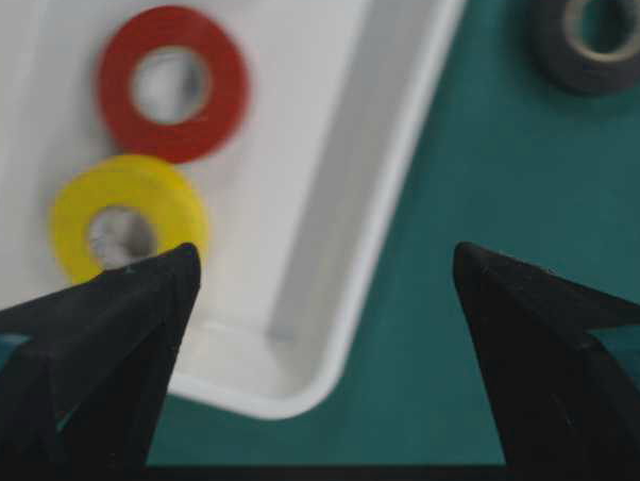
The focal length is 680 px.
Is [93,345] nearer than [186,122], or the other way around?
[93,345]

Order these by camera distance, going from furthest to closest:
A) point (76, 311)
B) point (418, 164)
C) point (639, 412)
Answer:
point (418, 164)
point (76, 311)
point (639, 412)

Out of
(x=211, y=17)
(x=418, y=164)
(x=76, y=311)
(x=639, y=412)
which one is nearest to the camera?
(x=639, y=412)

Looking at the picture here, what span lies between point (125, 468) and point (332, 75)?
253 mm

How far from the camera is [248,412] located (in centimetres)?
31.8

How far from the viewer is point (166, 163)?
32.8 cm

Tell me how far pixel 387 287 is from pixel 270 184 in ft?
0.263

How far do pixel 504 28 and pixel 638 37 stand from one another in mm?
61

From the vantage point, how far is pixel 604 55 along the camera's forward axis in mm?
315

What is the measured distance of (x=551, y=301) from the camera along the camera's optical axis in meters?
0.118

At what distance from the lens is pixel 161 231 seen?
31.9 centimetres

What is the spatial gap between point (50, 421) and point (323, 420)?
11.03 inches

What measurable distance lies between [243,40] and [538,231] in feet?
0.581

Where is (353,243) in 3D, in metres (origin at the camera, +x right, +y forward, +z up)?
(0.016, 0.314, -0.001)

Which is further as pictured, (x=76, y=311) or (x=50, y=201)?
(x=50, y=201)

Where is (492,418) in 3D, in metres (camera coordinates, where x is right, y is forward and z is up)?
(0.090, 0.353, -0.093)

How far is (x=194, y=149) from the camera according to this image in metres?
0.326

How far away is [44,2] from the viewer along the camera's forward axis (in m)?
0.343

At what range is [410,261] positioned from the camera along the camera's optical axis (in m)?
0.348

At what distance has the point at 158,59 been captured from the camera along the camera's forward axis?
1.084ft

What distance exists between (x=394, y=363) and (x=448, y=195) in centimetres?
9.1

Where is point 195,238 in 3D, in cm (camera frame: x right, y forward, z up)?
(-5.9, 32.0, 0.1)

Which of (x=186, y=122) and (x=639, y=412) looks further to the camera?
(x=186, y=122)
